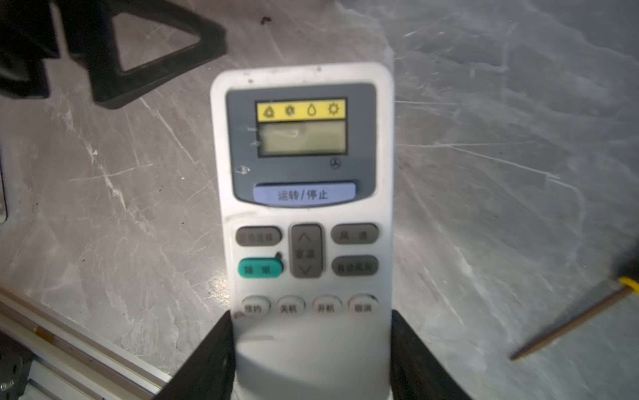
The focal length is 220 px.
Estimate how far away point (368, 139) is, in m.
0.073
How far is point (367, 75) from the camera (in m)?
0.071
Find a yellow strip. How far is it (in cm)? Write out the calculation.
Position in the image: (309, 110)
Endpoints: (257, 113), (345, 108)
Size in pixels = sqrt((345 - 257)^2 + (113 - 108)^2) = 88 px
Real size: about 2.9 cm
Distance from the camera = focal length * real size / size in pixels = 220 * 2.9 / 88 = 7.2 cm
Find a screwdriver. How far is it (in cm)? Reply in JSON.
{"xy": [577, 320], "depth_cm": 17.7}
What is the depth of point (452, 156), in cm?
20.3
